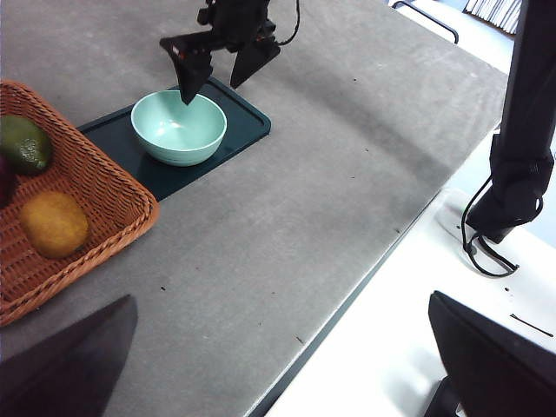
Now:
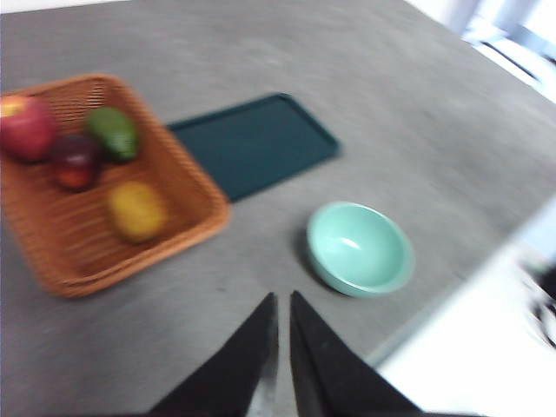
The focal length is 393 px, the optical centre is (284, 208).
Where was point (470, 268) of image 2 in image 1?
[408, 223]
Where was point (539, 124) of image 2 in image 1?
[460, 75]
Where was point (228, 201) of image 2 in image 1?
[159, 196]
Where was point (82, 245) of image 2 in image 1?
[5, 267]
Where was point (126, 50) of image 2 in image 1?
[27, 52]
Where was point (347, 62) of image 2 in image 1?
hidden
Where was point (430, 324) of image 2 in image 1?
[376, 283]
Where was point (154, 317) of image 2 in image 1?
hidden
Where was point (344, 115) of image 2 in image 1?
[270, 91]
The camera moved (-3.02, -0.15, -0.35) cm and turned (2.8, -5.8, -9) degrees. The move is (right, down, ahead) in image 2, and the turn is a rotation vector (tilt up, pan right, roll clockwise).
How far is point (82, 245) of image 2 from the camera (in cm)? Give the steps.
Same point in image 1: (5, 267)
Lens distortion: small
Corrected for the turn = (5, 267) rotated by (-2.8, 5.8, 9) degrees = (53, 243)
Disparity in x = 53 − 82 = -29 px
Pixels from centre = 53 − 284 = -231 px
Depth = (focal length × move right − pixels from centre × move ahead) ÷ disparity = (393 × (-3.02) − (-231) × (-0.35)) ÷ (-29) = (-1186.86 − 80.85) ÷ (-29) = -1267.71 ÷ (-29) = 43.7 cm
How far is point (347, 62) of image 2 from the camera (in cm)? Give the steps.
Same point in image 1: hidden, so can't triangulate
Depth ≈ 81.6 cm
